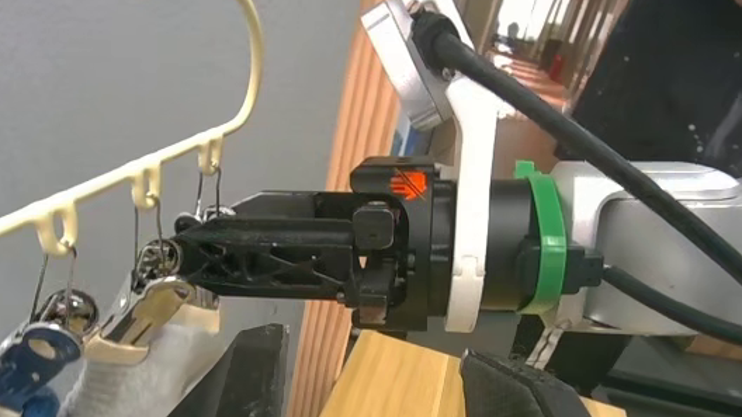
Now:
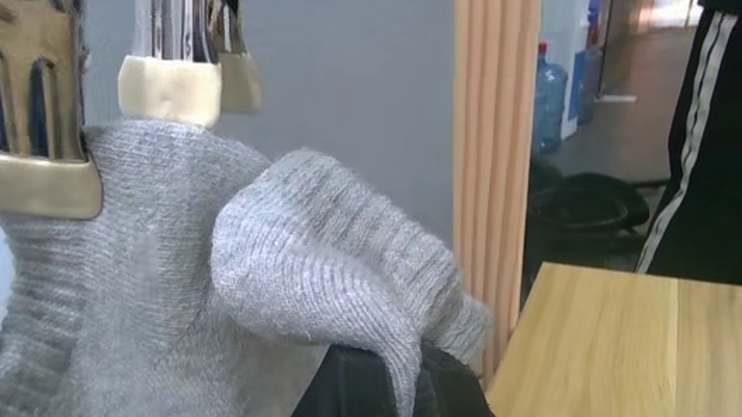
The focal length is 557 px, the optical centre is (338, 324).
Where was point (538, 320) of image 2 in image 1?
[354, 373]
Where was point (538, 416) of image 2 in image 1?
out of view
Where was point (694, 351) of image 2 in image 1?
[449, 410]
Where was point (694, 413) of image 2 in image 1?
out of view
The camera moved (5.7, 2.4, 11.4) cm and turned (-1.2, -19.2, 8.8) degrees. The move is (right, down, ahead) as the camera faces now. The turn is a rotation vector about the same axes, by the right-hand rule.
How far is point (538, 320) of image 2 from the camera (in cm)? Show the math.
Same point in image 1: (354, 373)
Lens distortion: small
Without the rotation = (354, 373) rotated by (1.2, 19.2, -8.8) degrees = (556, 346)
Parallax in y = 346 - 320 = 26 px
Pixels from centre = 346 - 324 = 22 px
Depth = (focal length · move down - pixels from centre · move ahead) / parallax = (557 · 2.4 - 22 · 11.4) / 26 = (1336.8 - 250.8) / 26 = 1086 / 26 = 41.8 cm
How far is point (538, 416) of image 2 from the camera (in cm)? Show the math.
Same point in image 1: out of view, so can't triangulate
Estimated depth ≈ 32.8 cm
